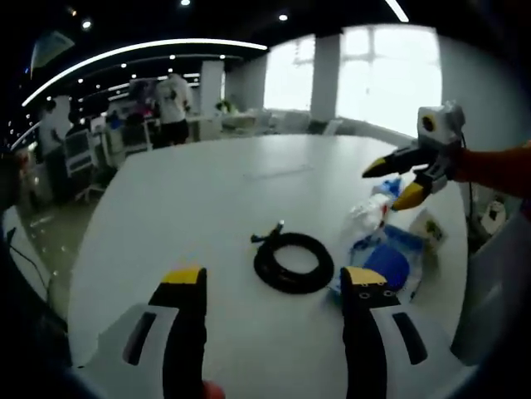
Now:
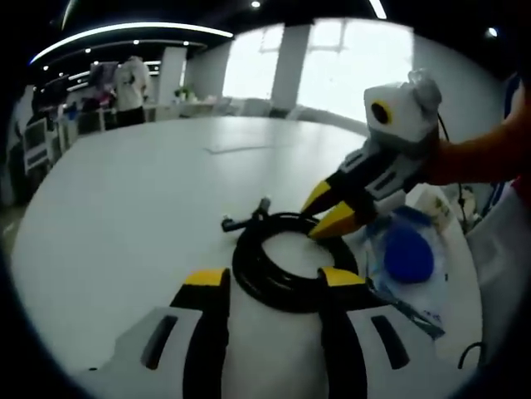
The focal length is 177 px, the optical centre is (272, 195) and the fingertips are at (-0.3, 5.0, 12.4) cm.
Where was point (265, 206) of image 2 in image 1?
[279, 228]
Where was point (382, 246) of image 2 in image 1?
[369, 260]
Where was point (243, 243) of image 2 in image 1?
[261, 251]
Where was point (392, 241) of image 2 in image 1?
[378, 258]
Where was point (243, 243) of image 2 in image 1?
[261, 252]
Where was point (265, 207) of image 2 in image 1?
[279, 228]
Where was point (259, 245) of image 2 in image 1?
[271, 254]
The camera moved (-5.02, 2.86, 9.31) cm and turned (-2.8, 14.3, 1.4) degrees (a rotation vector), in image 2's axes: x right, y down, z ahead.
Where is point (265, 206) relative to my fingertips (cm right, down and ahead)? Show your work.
In image 1: (279, 228)
Lens distortion: small
Without the rotation = (279, 228) rotated by (2.8, -14.3, -1.4) degrees = (235, 220)
Parallax in x = 235 - 265 = -30 px
Pixels from centre = 235 - 272 = -37 px
Depth = (focal length × move right - pixels from centre × move ahead) / parallax = (177 × (-5.02) - (-37) × 9.31) / (-30) = (-888.54 - (-344.47)) / (-30) = -544.07 / (-30) = 18.1 cm
Right of the camera = (x - centre x) × depth / focal length = (265 - 272) × 18.1 / 177 = -0.7 cm
Down from the camera = (y - centre y) × depth / focal length = (206 - 195) × 18.1 / 177 = 1.1 cm
From the fingertips = (right, down, depth) - fingertips = (-0.7, 1.1, 18.1) - (-0.3, 5.0, 12.4) = (-0.4, -3.9, 5.7) cm
Would the fingertips close on that exact spot? no
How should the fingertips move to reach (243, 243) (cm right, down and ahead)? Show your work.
In image 1: (261, 251)
Lens distortion: small
Without the rotation = (261, 251) rotated by (2.8, -14.3, -1.4) degrees = (217, 245)
Parallax in x = 217 - 243 = -26 px
Pixels from centre = 217 - 272 = -55 px
Depth = (focal length × move right - pixels from centre × move ahead) / parallax = (177 × (-5.02) - (-55) × 9.31) / (-26) = (-888.54 - (-512.05)) / (-26) = -376.49 / (-26) = 14.5 cm
Right of the camera ≈ -2.5 cm
Down from the camera ≈ 4.1 cm
From the fingertips = (right, down, depth) - fingertips = (-2.5, 4.1, 14.5) - (-0.3, 5.0, 12.4) = (-2.2, -0.9, 2.1) cm
Would the fingertips close on that exact spot? no
